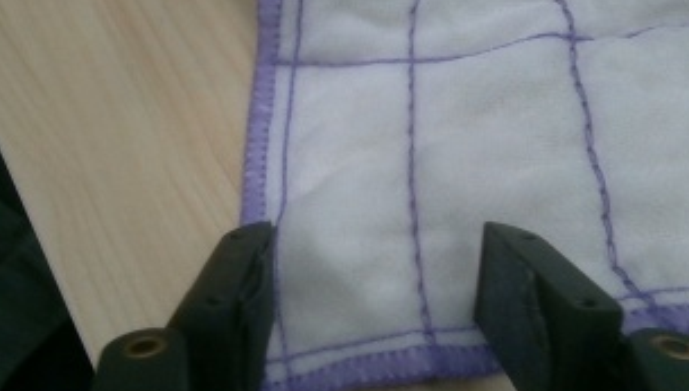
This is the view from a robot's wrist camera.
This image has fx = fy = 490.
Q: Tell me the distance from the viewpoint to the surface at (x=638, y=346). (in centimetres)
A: 6.4 centimetres
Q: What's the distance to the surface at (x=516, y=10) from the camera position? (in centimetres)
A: 13.9 centimetres
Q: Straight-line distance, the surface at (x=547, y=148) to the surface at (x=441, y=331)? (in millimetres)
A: 49 millimetres
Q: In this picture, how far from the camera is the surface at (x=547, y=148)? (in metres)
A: 0.113 metres
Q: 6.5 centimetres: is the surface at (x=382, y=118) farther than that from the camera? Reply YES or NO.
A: YES
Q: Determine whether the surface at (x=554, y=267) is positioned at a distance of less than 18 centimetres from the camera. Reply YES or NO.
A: YES
